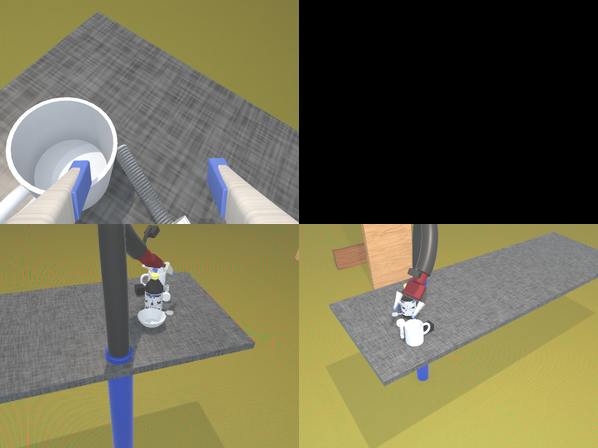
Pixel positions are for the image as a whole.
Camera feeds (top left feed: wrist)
1. Am I right that the spot at [239, 82] is closer to the camera than the spot at [53, 177], or not? (yes/no)
No
2. Say the depth of the mug at [56, 148]. (in centimetres)
Somewhere near 25.9 cm.
3. Distance between the mug at [56, 148] and the bolt at [145, 187] please
(in centimetres)
Roughly 10.0 cm.
4. What's the distance between the spot at [2, 187] and the spot at [13, 110]? (in centimetres)
About 8.2 cm.
5. How far back is the spot at [13, 110] relative to the bolt at [145, 187], as seen by the camera? (in centimetres)
3.7 cm.
6. The spot at [2, 187] and the spot at [60, 92]: which one is nearer to the camera?
The spot at [2, 187].
